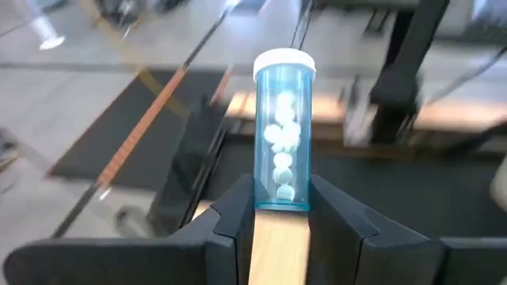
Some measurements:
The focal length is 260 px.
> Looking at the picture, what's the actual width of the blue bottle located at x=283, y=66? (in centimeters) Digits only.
2.2
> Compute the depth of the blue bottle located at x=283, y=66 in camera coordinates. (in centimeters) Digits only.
10.2
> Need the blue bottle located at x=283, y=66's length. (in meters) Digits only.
0.063
